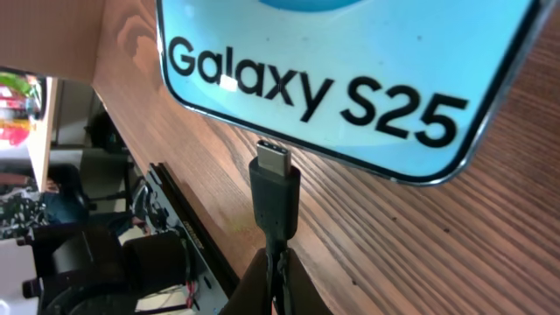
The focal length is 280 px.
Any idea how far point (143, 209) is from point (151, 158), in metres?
Somewhere around 0.089 m.

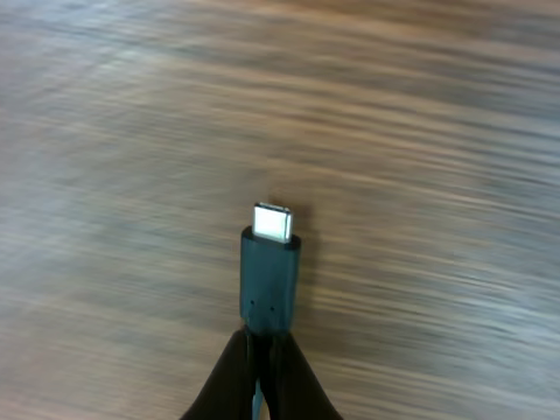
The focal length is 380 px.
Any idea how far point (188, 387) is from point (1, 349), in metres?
Somewhere around 0.055 m.

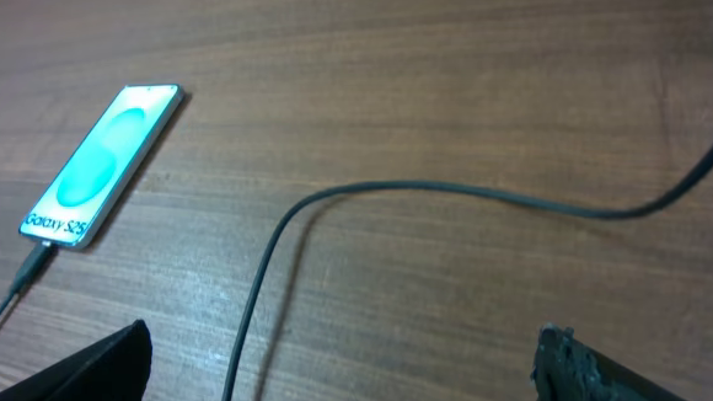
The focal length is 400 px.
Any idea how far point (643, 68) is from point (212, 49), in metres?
Somewhere around 0.315 m.

